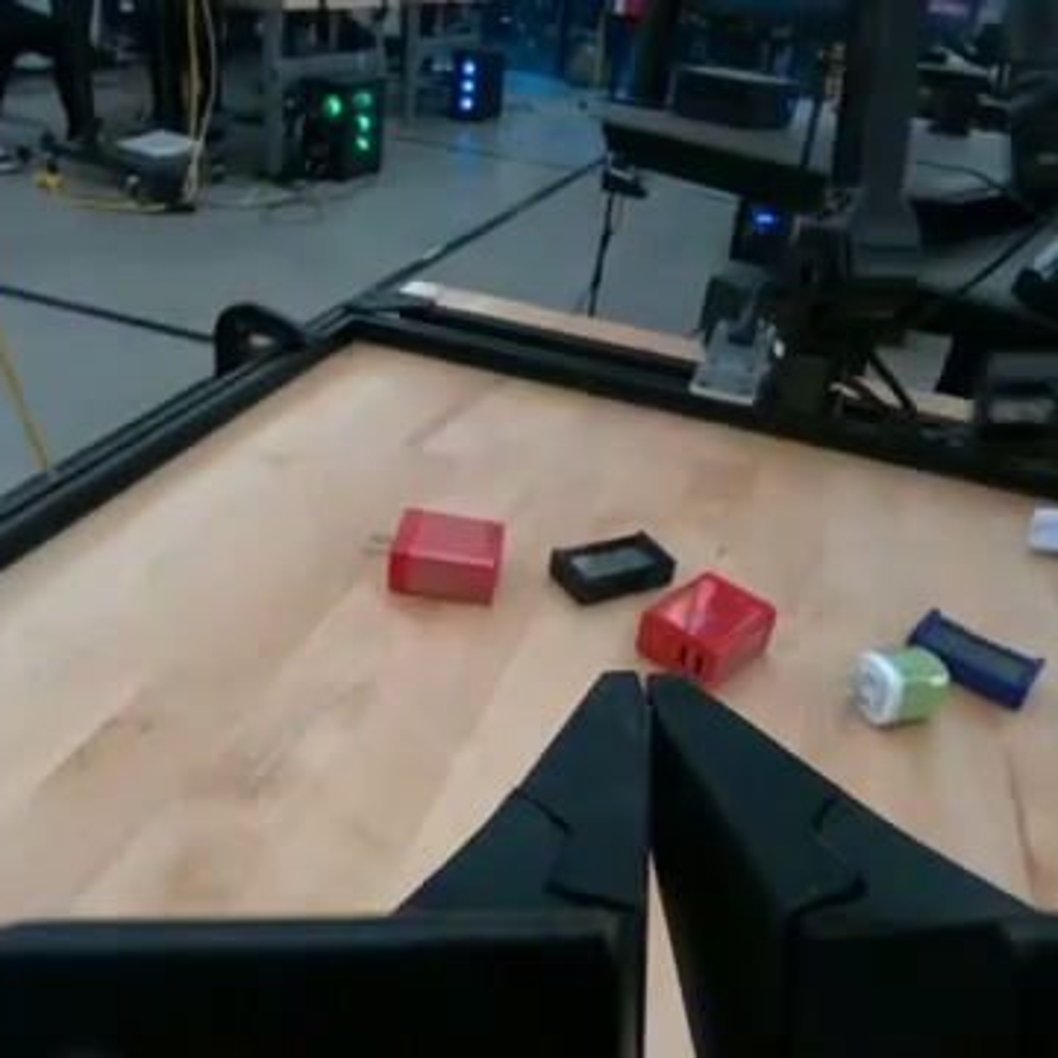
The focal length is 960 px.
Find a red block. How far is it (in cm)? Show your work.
Pixel: (706, 627)
Edge pixels: (657, 605), (756, 655)
Apparent size = sqrt((756 - 657)**2 + (655 - 605)**2) = 111 px
True size ~ 5.5 cm
Distance from the camera = focal length * true size / apparent size = 960 * 5.5 / 111 = 47.6 cm
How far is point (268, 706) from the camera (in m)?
0.41
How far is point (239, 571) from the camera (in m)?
0.50
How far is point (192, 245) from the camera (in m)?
3.69
